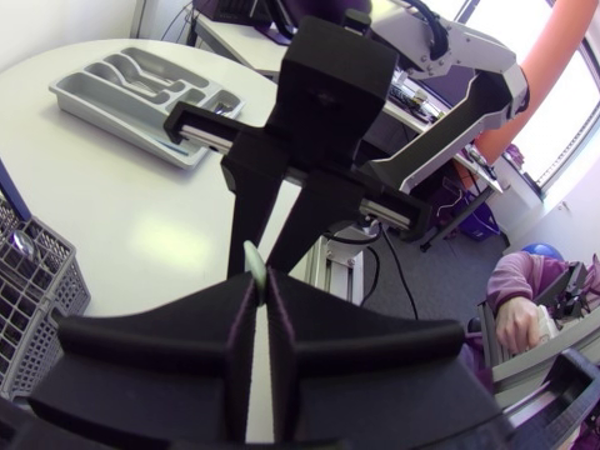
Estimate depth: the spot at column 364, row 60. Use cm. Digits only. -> 9.1
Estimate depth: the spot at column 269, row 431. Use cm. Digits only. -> 28.0
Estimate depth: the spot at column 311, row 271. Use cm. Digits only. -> 43.0
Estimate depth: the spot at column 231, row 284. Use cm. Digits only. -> 8.4
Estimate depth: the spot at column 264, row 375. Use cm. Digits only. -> 32.3
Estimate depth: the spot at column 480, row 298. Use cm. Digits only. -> 197.2
